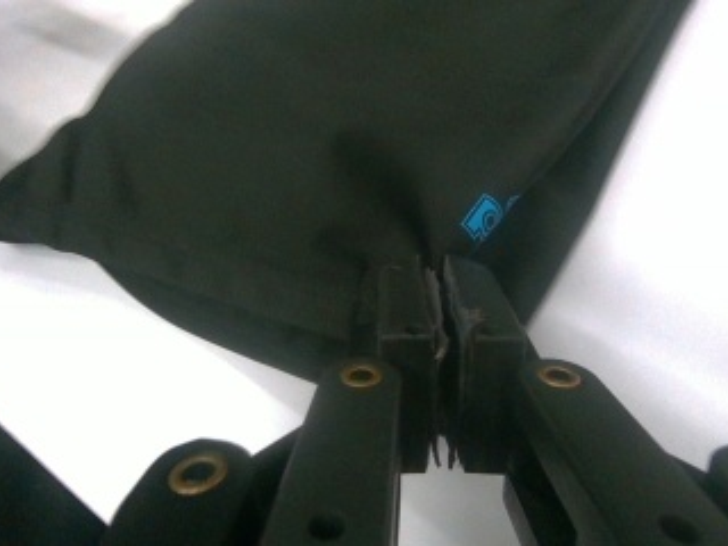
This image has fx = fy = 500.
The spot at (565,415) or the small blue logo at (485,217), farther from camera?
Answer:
The small blue logo at (485,217)
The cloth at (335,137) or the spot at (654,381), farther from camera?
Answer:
The cloth at (335,137)
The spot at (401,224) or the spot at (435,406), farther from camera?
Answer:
The spot at (401,224)
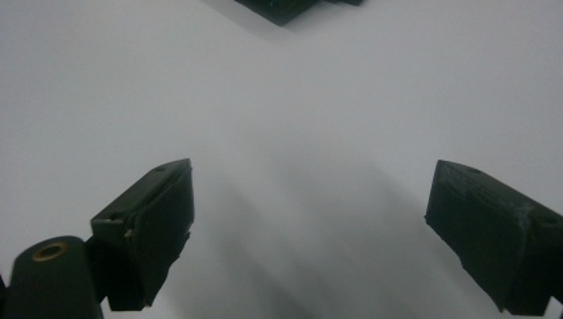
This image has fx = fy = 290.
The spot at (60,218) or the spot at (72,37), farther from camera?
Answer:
The spot at (72,37)
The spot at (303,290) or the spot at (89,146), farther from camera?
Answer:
The spot at (89,146)
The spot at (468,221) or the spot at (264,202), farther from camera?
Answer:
The spot at (264,202)
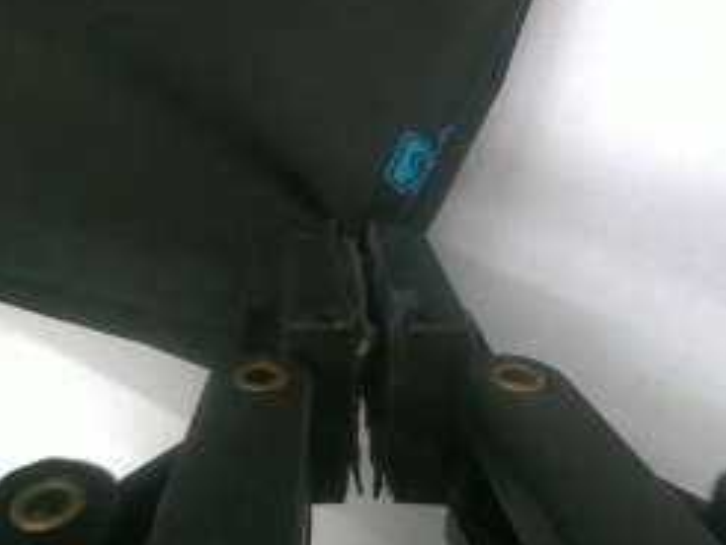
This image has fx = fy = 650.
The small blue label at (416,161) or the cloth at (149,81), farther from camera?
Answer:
The cloth
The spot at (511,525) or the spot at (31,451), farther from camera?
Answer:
The spot at (31,451)
